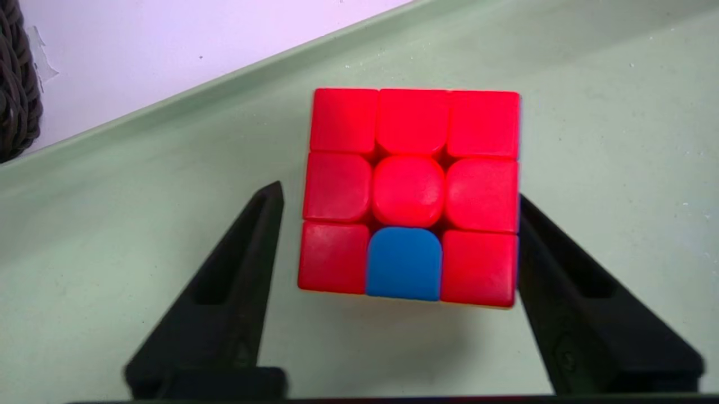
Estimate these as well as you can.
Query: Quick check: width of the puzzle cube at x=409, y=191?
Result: 5.6 cm
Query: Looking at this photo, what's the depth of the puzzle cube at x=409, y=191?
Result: 9.6 cm
